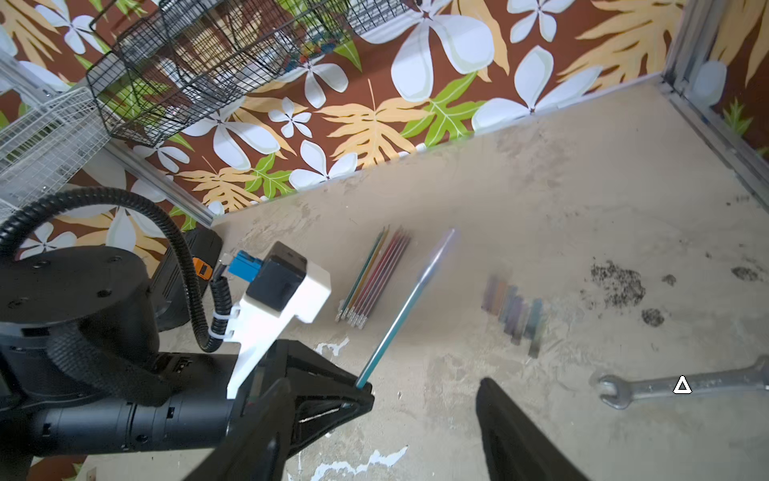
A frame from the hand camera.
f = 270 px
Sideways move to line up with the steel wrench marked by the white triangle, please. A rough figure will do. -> 28 centimeters to the right
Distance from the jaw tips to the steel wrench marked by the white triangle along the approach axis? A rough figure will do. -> 11 centimeters
